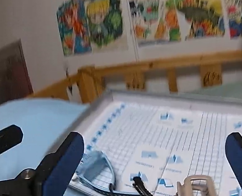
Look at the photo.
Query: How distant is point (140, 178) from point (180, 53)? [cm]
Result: Approximately 90.9 cm
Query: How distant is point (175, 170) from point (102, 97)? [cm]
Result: Approximately 24.2 cm
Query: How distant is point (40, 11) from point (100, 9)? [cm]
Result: Approximately 53.8 cm
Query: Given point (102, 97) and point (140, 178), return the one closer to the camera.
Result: Point (140, 178)
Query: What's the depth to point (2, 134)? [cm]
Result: Approximately 14.3 cm
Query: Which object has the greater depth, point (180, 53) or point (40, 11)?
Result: Point (40, 11)
